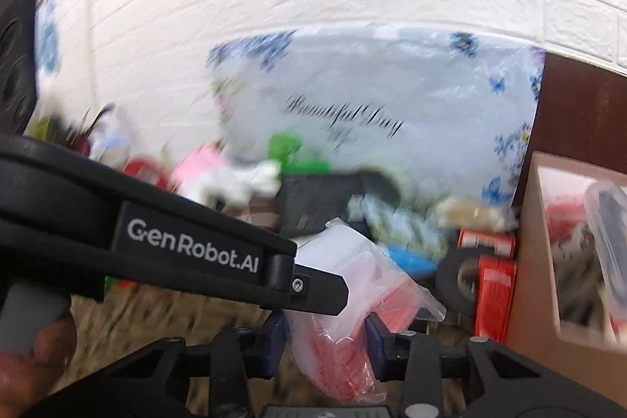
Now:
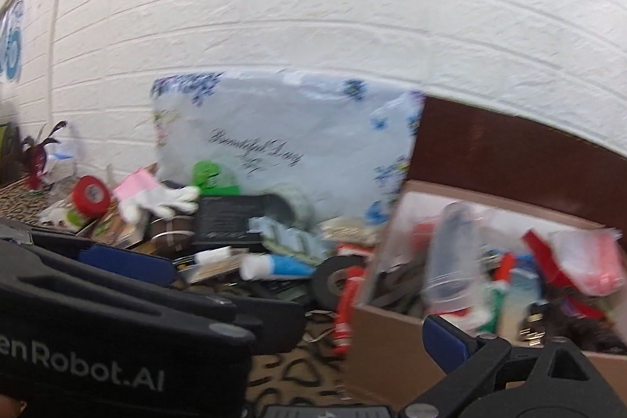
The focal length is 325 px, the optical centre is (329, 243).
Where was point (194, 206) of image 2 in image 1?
[276, 187]
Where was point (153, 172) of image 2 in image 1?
[219, 149]
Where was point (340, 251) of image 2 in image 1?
[463, 240]
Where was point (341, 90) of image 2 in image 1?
[448, 44]
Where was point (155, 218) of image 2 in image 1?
[225, 205]
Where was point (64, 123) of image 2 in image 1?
[111, 106]
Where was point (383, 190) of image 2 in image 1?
[504, 165]
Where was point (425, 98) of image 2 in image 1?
[545, 56]
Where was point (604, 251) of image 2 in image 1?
out of view
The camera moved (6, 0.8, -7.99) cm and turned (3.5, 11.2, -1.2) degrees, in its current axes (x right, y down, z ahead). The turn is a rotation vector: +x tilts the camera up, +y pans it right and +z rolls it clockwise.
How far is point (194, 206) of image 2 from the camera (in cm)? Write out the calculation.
In image 1: (276, 187)
Lens distortion: too large to triangulate
Depth ≈ 41.3 cm
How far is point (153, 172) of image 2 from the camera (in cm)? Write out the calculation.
In image 1: (219, 149)
Lens distortion: too large to triangulate
Depth ≈ 50.5 cm
